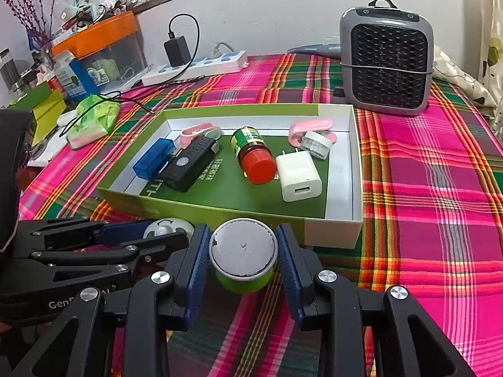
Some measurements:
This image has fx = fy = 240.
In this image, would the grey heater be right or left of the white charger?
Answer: right
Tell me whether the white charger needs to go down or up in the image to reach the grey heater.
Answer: up
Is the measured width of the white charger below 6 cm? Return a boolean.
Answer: true
